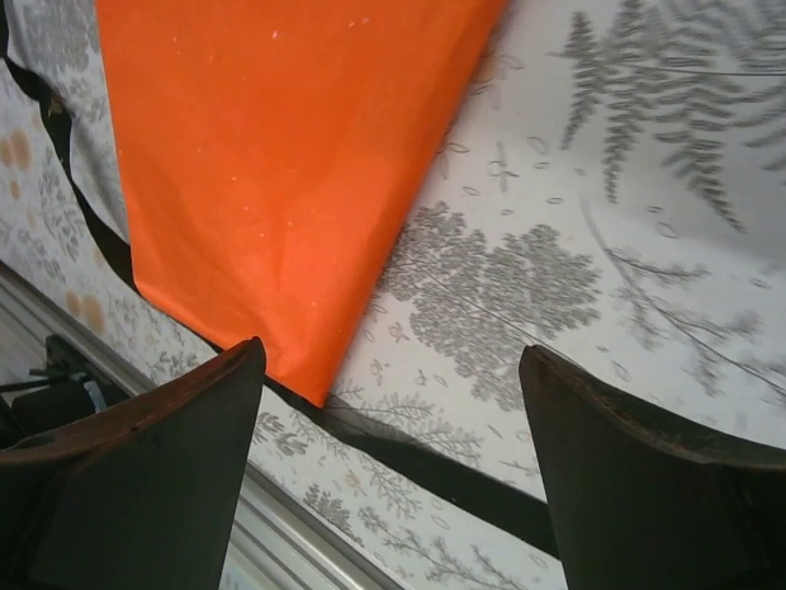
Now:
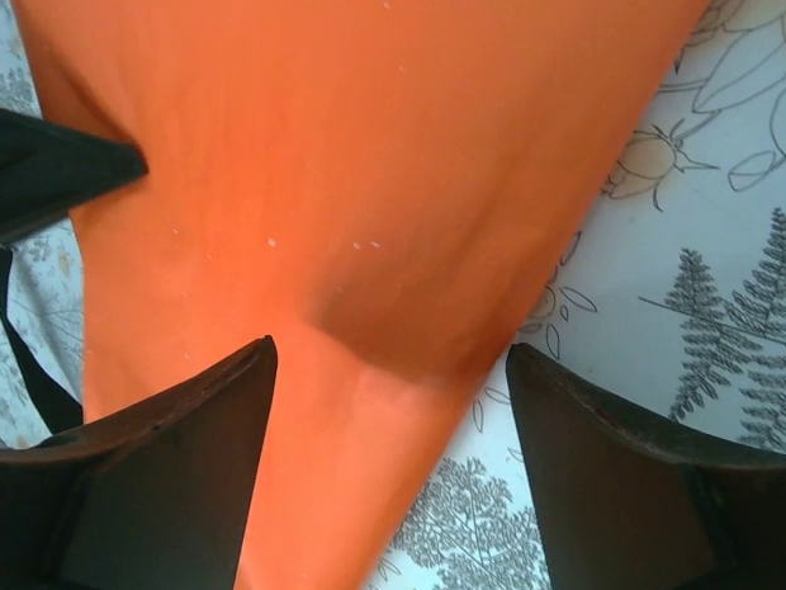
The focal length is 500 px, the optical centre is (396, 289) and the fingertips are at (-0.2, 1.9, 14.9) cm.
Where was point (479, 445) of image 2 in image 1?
[444, 190]
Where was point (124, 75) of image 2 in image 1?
out of view
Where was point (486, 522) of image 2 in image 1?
[448, 250]
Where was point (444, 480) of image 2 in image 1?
[419, 225]
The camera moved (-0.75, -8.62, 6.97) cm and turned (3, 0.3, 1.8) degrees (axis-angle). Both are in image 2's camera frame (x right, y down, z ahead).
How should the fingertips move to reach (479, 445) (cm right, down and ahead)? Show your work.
In image 1: (444, 190)
Lens distortion: small
Without the rotation = (444, 190) rotated by (-3, -0.3, -1.8) degrees = (438, 216)
Disparity in y = 216 - 445 = -229 px
Pixels from centre = 216 - 289 = -73 px
Depth = (focal length * move down - pixels from centre * move ahead) / disparity = (500 * (-8.62) - (-73) * 6.97) / (-229) = (-4310 - (-508.81)) / (-229) = -3801.19 / (-229) = 16.6 cm
Right of the camera = (x - centre x) * depth / focal length = (479 - 396) * 16.6 / 500 = 2.8 cm
Down from the camera = (y - centre y) * depth / focal length = (445 - 289) * 16.6 / 500 = 5.2 cm
From the fingertips = (right, down, depth) - fingertips = (2.8, 5.2, 16.6) - (-0.2, 1.9, 14.9) = (3.0, 3.3, 1.7) cm
Between the fingers? no
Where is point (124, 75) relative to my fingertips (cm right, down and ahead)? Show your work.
In image 1: out of view, so can't triangulate
Depth by eye ~ 20.5 cm
Right of the camera ~ -11.3 cm
Down from the camera ~ -8.9 cm
From the fingertips = (right, down, depth) - fingertips = (-11.3, -8.9, 20.5) - (-0.2, 1.9, 14.9) = (-11.1, -10.8, 5.6) cm
Between the fingers? no
